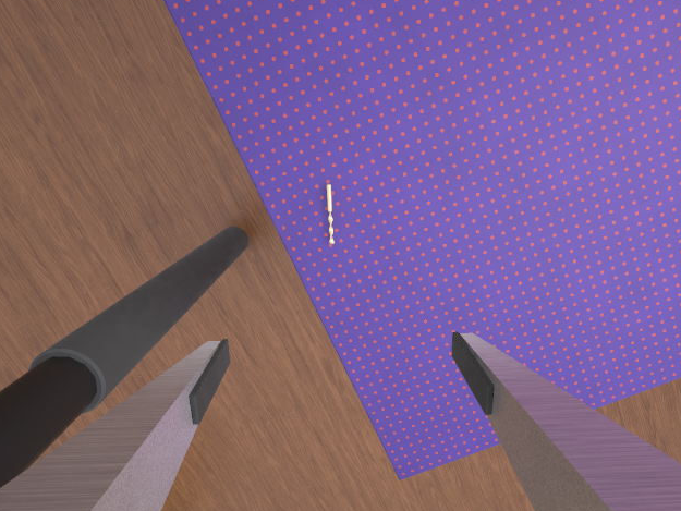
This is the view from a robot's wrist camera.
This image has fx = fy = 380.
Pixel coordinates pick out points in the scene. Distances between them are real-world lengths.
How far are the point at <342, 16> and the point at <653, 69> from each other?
0.32 m.
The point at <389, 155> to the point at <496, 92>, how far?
0.13 m.
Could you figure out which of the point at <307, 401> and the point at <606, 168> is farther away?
The point at <307, 401>.
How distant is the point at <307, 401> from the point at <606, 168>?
1.19 m.
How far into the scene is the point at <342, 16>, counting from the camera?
0.37 m.
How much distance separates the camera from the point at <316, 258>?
0.43 m.
